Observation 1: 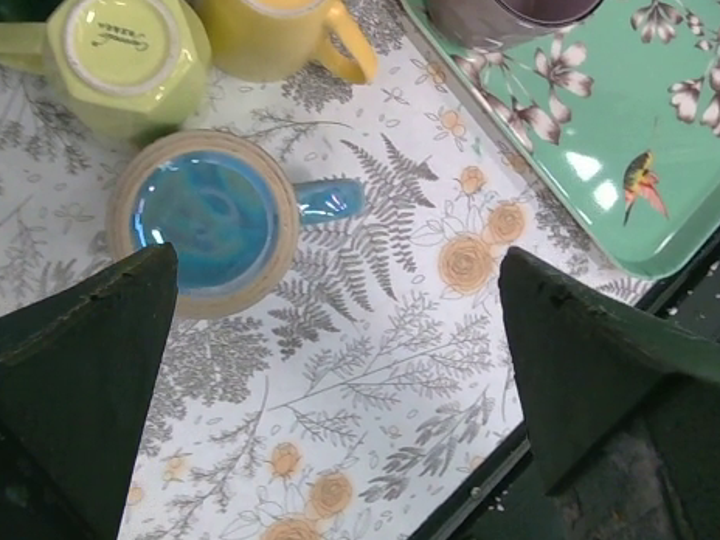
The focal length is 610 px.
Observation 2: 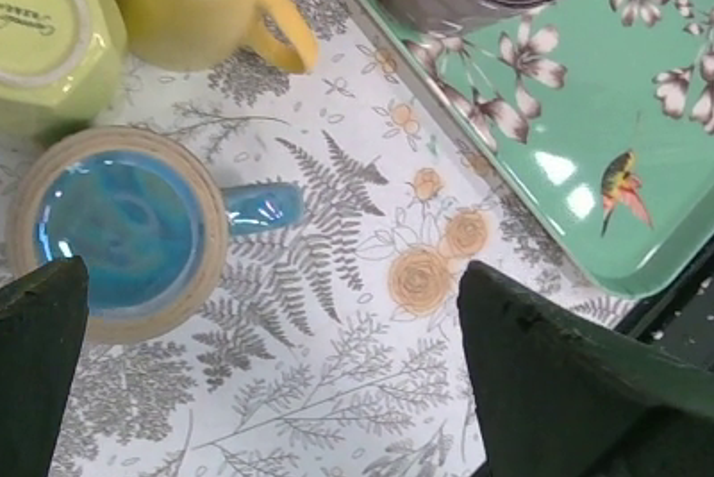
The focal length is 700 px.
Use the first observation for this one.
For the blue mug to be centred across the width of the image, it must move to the right.
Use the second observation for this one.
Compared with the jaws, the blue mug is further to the left in the image.
